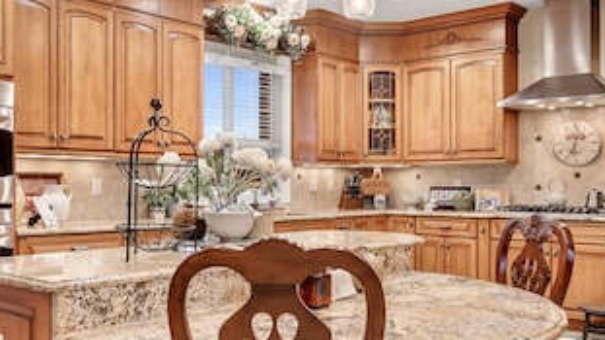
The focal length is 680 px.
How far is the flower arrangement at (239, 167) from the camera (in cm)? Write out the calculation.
Opposite edges: (198, 171), (290, 171)
Real size ≈ 32.9 cm
Size in pixels = 290 − 198 = 92 px
Distance from the camera = focal length × real size ÷ size in pixels = 680 × 32.9 ÷ 92 = 243.2 cm
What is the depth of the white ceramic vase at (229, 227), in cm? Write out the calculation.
Opposite edges: (204, 220), (255, 220)
Real size ≈ 18.1 cm
Size in pixels = 255 − 204 = 51 px
Distance from the camera = focal length × real size ÷ size in pixels = 680 × 18.1 ÷ 51 = 241.3 cm
